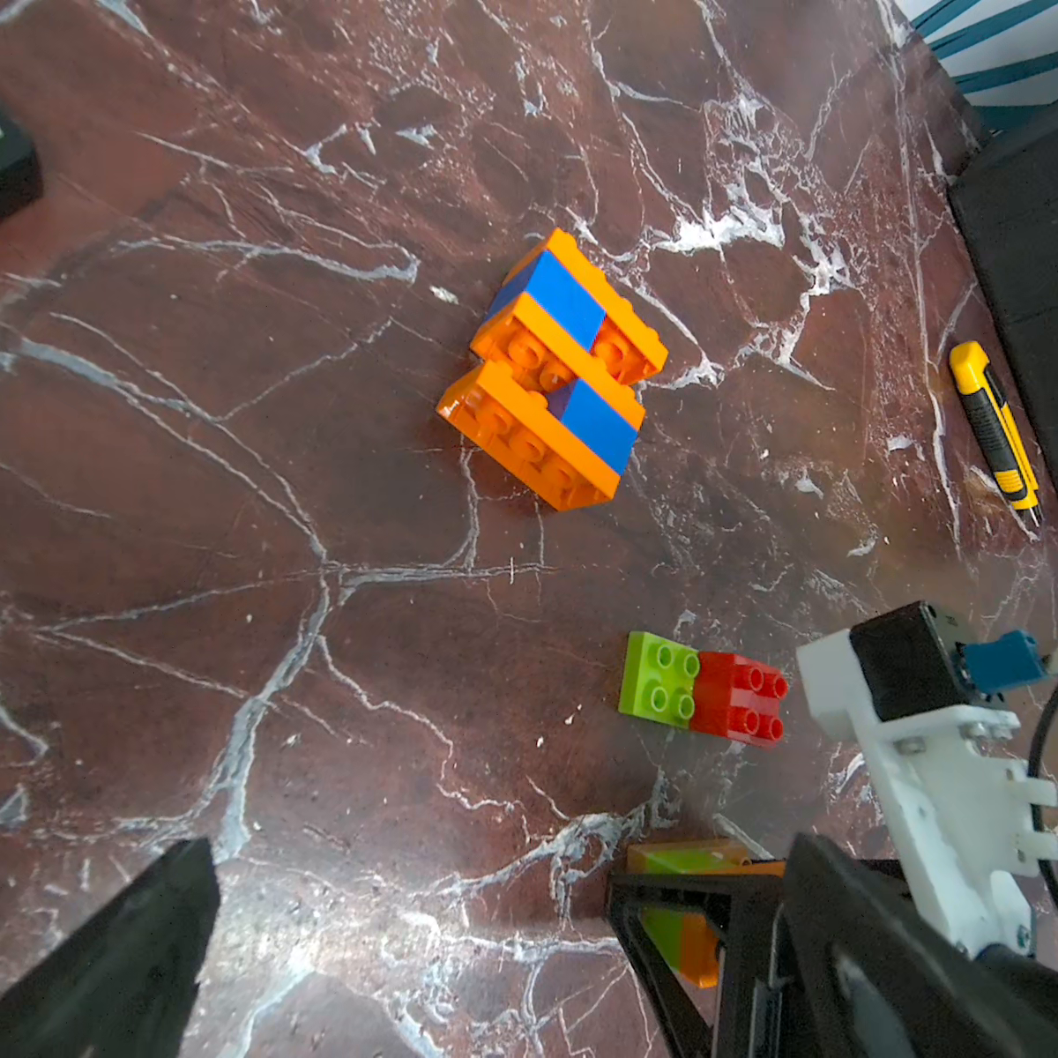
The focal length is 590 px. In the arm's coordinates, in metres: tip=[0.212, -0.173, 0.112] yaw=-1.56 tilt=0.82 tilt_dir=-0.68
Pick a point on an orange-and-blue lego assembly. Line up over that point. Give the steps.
Orange-and-blue lego assembly: pixel (550, 409)
Where the gripper would land: (309, 746)
Offset right in the picture ≈ 0.075 m
Offset up in the picture ≈ 0.104 m
Picture right, in the arm's axes = (cos(yaw), sin(yaw)) = (cos(-1.56), sin(-1.56)) = (0.011, -1.000)
Picture up, in the arm's axes = (-sin(yaw), cos(yaw)) = (1.000, 0.011)
Move = offset right * picture right + offset up * picture up = 0.075 * (0.011, -1.000) + 0.104 * (1.000, 0.011) = (0.105, -0.074) m
Target = tip + move = (0.212, -0.173) + (0.105, -0.074) = (0.317, -0.247) m
Length of the move = sqrt(0.105^2 + (-0.074)^2) = 0.128 m
Lined up before the move (within 0.02 m)? 0.128 >= 0.02, so no
